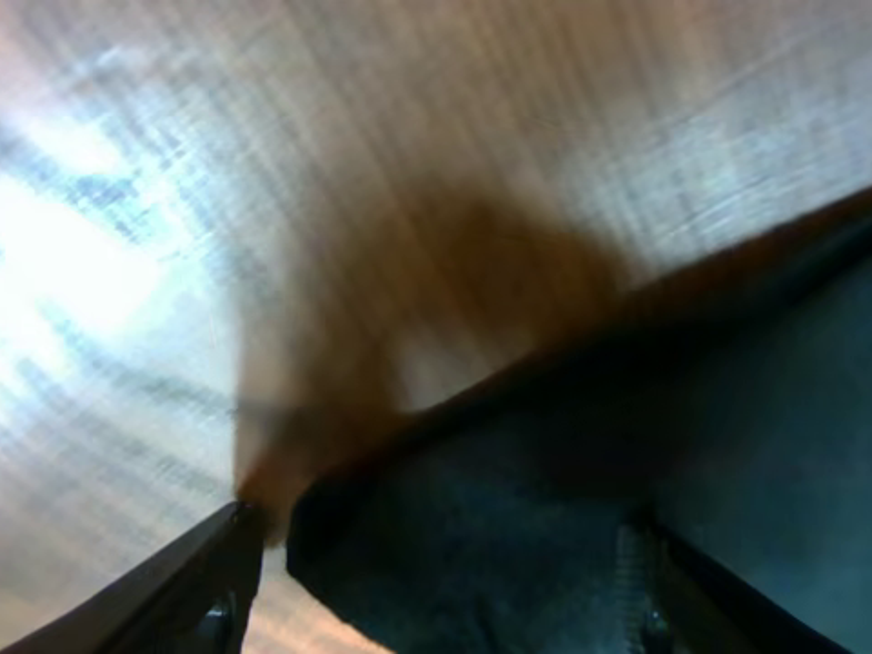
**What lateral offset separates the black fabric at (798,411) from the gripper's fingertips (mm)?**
right 50 mm

